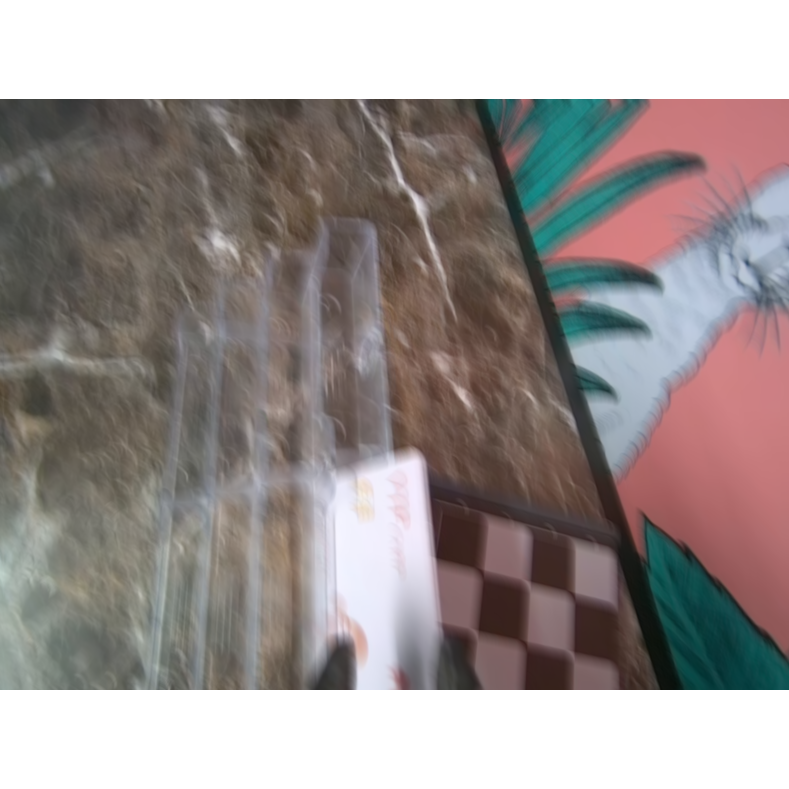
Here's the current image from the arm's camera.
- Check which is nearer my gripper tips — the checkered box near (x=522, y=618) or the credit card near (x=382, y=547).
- the credit card
